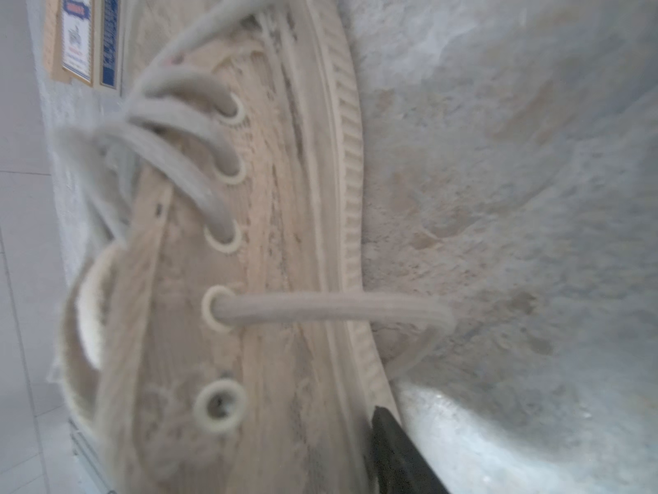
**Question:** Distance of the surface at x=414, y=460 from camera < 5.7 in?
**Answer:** yes

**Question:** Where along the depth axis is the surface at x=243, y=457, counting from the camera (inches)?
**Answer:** About 2.5 in.

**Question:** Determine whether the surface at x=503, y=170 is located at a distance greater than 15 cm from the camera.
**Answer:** no

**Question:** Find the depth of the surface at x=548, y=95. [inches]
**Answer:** Depth: 3.5 in.

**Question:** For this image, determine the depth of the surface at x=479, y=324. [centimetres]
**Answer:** Depth: 10.1 cm.

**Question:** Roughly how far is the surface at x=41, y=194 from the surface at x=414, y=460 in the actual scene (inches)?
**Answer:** Roughly 21.2 in.

